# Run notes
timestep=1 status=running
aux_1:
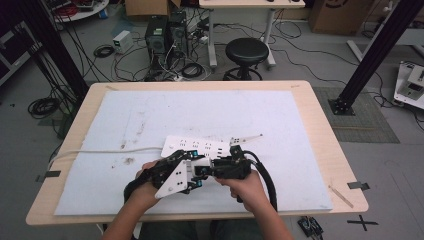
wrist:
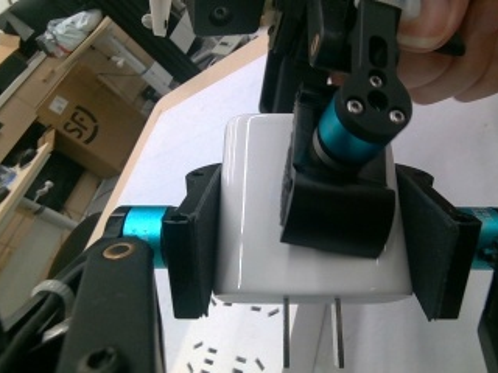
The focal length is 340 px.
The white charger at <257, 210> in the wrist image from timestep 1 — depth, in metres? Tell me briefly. Estimated at 0.08 meters.
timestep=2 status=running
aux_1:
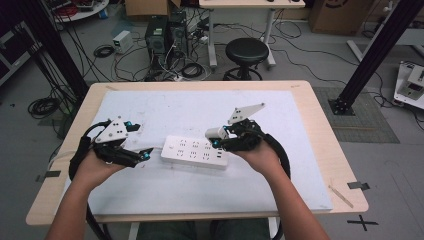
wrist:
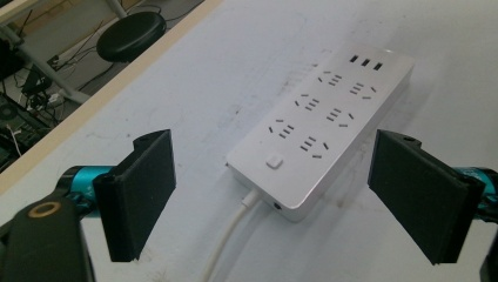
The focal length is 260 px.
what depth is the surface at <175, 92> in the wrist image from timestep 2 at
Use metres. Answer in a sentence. I'd say 0.37 meters.
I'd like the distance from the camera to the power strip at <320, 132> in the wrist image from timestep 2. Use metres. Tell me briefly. 0.24 meters, roughly.
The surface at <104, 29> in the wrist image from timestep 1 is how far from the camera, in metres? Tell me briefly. Approximately 2.38 meters.
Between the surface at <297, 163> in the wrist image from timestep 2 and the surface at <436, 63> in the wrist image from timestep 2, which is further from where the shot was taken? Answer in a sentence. I think the surface at <436, 63> in the wrist image from timestep 2.
